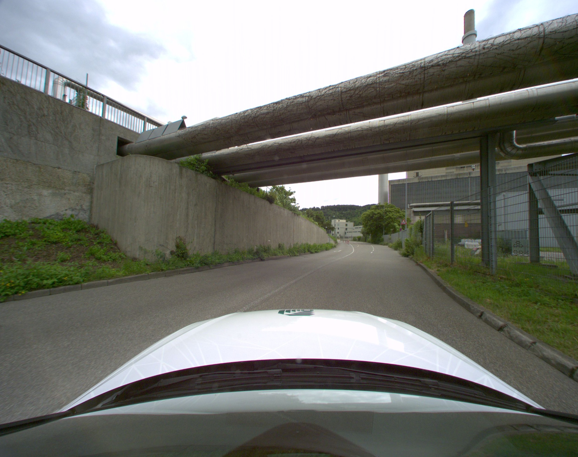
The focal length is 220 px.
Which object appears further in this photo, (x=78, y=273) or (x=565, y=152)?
(x=565, y=152)

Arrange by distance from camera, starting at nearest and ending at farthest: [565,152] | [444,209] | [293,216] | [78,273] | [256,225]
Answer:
[78,273] → [565,152] → [444,209] → [256,225] → [293,216]

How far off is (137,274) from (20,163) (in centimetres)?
664

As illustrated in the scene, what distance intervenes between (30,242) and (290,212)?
15080 mm

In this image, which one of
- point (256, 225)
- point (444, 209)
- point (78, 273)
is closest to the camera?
point (78, 273)

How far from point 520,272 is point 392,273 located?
3.43 metres

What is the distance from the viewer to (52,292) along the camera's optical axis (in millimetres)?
5017

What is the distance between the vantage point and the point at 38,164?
27.4 feet

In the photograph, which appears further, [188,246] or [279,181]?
[279,181]

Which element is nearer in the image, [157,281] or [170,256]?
[157,281]

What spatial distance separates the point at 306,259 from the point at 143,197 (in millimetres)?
8939

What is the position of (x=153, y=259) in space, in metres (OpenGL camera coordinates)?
(-5.39, -1.23, -8.37)

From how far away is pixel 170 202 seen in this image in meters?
8.92

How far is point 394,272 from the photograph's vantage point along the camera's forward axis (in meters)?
8.51

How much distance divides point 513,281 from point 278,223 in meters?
13.9

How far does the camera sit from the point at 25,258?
5.99 meters

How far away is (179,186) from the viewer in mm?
9234

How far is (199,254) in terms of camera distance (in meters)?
9.87

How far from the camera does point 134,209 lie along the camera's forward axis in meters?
8.18

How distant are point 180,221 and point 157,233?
1.09m

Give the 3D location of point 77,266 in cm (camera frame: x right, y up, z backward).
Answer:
(-606, -110, -609)

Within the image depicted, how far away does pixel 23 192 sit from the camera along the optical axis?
26.3ft

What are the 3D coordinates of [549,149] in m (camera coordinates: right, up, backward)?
(8.22, 2.46, -6.93)
